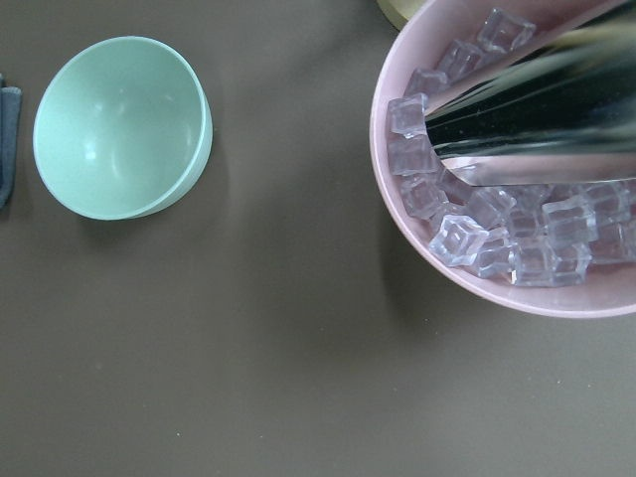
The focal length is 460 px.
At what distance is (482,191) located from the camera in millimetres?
270

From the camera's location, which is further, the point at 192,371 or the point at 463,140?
the point at 192,371

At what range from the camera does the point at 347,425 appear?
1.080ft

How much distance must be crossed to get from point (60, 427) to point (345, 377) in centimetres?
23.5

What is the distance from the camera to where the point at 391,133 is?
27.6 centimetres

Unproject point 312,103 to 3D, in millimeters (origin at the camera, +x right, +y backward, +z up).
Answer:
(-5, -362, 105)

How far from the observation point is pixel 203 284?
14.21 inches

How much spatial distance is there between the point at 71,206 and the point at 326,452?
0.25 m

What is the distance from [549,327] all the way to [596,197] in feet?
0.33

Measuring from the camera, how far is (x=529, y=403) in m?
0.31

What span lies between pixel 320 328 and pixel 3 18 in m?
0.41

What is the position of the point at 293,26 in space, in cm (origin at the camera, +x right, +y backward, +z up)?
(-2.1, -37.3, 17.1)

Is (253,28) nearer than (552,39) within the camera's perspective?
No

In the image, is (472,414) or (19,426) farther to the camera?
(19,426)

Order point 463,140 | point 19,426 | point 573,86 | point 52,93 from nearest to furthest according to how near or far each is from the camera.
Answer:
point 573,86
point 463,140
point 52,93
point 19,426

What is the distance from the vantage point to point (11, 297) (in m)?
0.39

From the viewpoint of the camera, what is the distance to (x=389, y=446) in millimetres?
323

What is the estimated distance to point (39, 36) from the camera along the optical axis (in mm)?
418

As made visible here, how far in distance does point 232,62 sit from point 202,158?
10.1cm

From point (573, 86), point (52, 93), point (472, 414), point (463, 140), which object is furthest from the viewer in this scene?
point (52, 93)

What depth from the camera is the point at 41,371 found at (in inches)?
14.84

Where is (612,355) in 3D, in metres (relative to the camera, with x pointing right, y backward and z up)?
(0.195, -0.305, -0.079)

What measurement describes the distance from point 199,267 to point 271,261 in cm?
5.9
